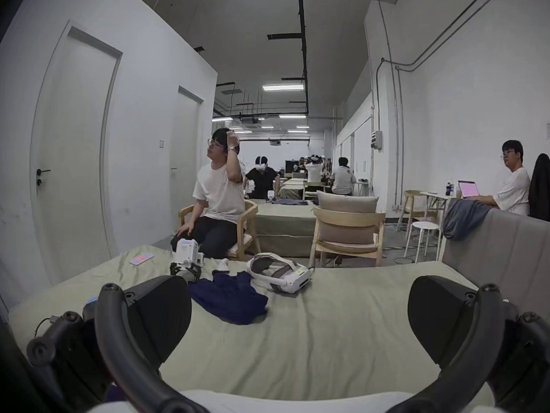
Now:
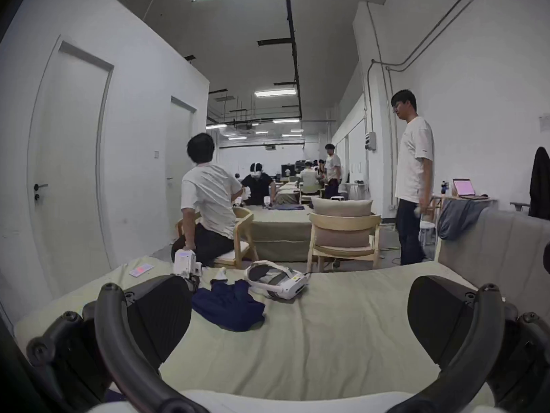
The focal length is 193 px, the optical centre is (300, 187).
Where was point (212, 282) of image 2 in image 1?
[214, 273]
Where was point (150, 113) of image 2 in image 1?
[157, 102]
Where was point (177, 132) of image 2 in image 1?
[183, 122]
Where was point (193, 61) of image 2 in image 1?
[202, 53]
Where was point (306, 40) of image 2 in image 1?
[316, 36]
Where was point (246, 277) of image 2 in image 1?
[249, 269]
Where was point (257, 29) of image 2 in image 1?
[268, 22]
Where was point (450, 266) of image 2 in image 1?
[454, 266]
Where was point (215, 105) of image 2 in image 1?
[222, 98]
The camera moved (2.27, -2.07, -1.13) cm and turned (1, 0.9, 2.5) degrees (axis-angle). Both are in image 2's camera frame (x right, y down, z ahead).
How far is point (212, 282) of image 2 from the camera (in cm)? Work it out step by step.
Same point in image 1: (214, 273)
Lens distortion: too large to triangulate
Estimated depth ≈ 76.8 cm
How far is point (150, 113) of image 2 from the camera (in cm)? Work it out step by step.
Same point in image 1: (157, 102)
Lens distortion: too large to triangulate
Estimated depth ≈ 193.8 cm
